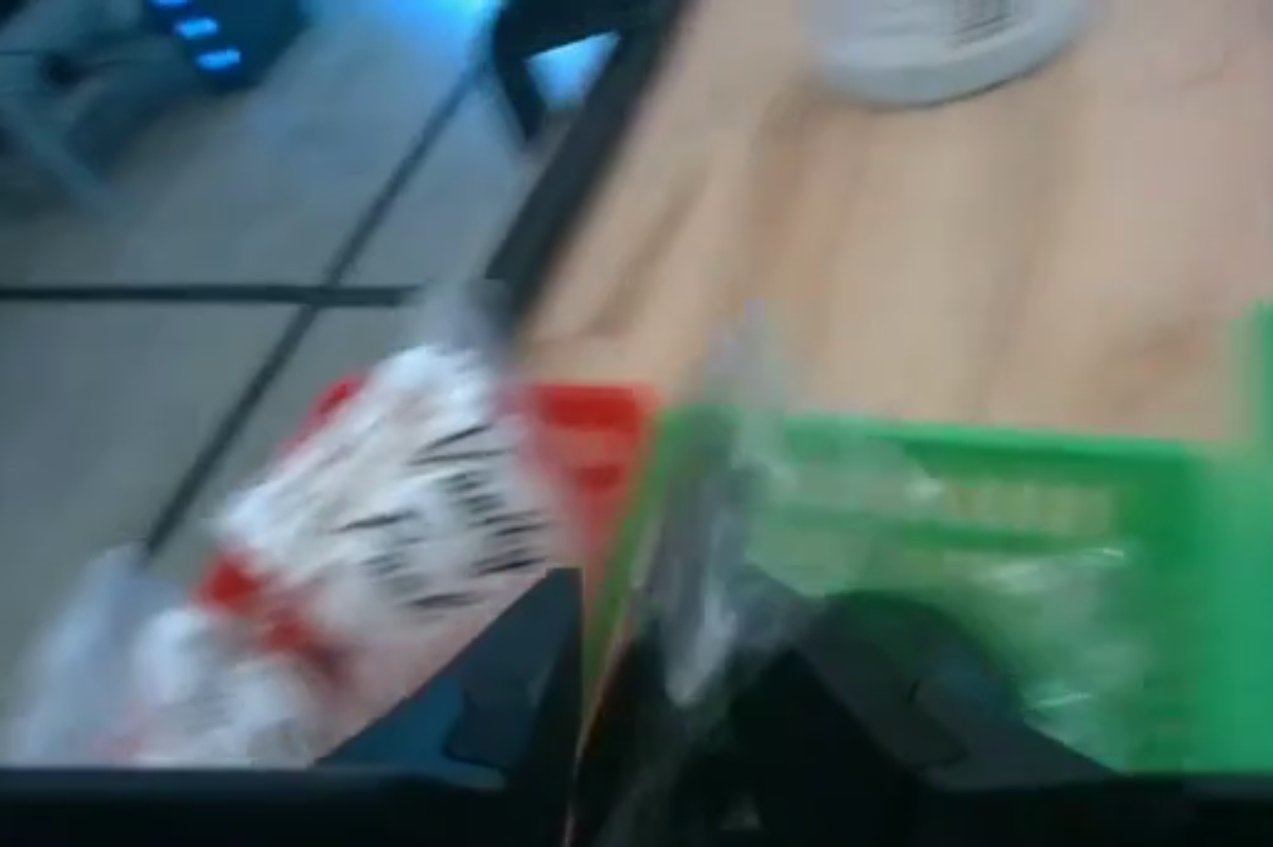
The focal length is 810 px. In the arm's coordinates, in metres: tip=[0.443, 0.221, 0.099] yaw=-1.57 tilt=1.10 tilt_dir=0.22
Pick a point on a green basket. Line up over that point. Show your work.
Green basket: pixel (1047, 494)
Going straight down, the gripper lands at: (816, 818)
Error right in the picture: about 0.062 m
Error up in the picture: about 0.041 m
Picture right, in the arm's axes = (cos(yaw), sin(yaw)) = (cos(-1.57), sin(-1.57)) = (0.001, -1.000)
Picture up, in the arm's axes = (-sin(yaw), cos(yaw)) = (1.000, 0.001)
Move = error right * picture right + error up * picture up = 0.062 * (0.001, -1.000) + 0.041 * (1.000, 0.001) = (0.041, -0.062) m
New position = tip + move = (0.443, 0.221) + (0.041, -0.062) = (0.484, 0.159) m
Distance to move = sqrt(0.041^2 + (-0.062)^2) = 0.074 m
Lined up already (within 0.02 m)? 0.074 >= 0.02, so no
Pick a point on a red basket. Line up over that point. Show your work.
Red basket: pixel (594, 414)
Going straight down, the gripper lands at: (816, 818)
Error right in the picture: about -0.029 m
Error up in the picture: about 0.082 m
Picture right, in the arm's axes = (cos(yaw), sin(yaw)) = (cos(-1.57), sin(-1.57)) = (0.001, -1.000)
Picture up, in the arm's axes = (-sin(yaw), cos(yaw)) = (1.000, 0.001)
Move = error right * picture right + error up * picture up = -0.029 * (0.001, -1.000) + 0.082 * (1.000, 0.001) = (0.082, 0.029) m
New position = tip + move = (0.443, 0.221) + (0.082, 0.029) = (0.525, 0.250) m
Distance to move = sqrt(0.082^2 + 0.029^2) = 0.087 m
Lined up already (within 0.02 m)? 0.087 >= 0.02, so no
